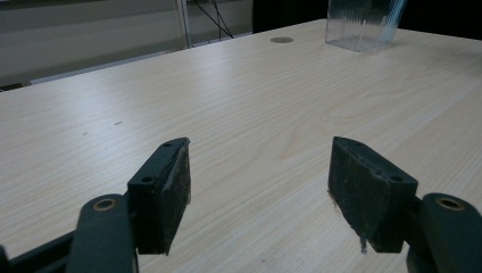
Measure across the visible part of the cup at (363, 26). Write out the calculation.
Actual span ≈ 12.0 cm
Edges: (326, 26), (397, 26)
Span in pixels = 397 − 326 = 71 px
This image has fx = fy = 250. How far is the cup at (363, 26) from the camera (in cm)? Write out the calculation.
Distance from the camera = focal length × actual span ÷ span in pixels = 250 × 12.0 ÷ 71 = 42.3 cm
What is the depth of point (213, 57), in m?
0.43
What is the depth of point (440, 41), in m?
0.47
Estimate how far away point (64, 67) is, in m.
1.19
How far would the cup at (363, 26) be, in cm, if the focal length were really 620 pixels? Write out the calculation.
Distance from the camera = focal length × actual span ÷ span in pixels = 620 × 12.0 ÷ 71 = 104.8 cm
